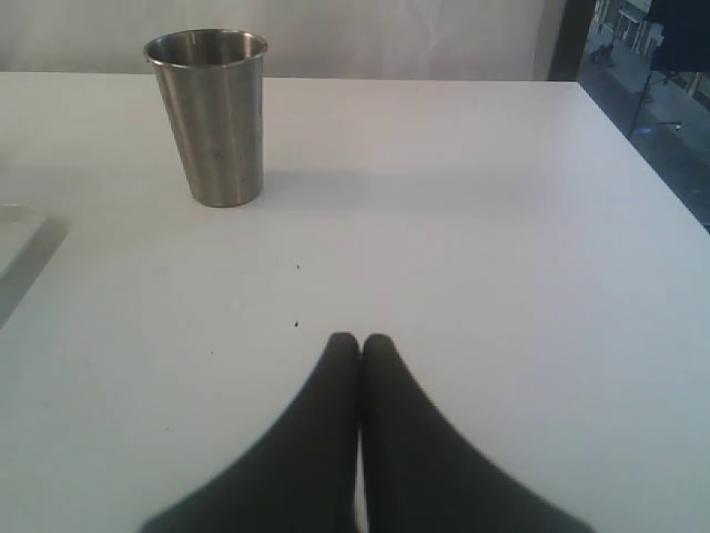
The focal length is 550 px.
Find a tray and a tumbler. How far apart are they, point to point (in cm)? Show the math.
Tray: pixel (18, 261), depth ≈ 40.0 cm
Tumbler: pixel (212, 116), depth ≈ 39.8 cm
Gap across the image ≈ 17.5 cm
Depth gap = 40.0 - 39.8 = 0.2 cm
Total distance = sqrt(gap across the image^2 + depth gap^2) = sqrt(17.5^2 + 0.2^2) = 17.5 cm
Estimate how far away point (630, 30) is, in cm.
272.9
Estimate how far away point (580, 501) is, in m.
0.252
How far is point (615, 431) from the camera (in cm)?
28.3
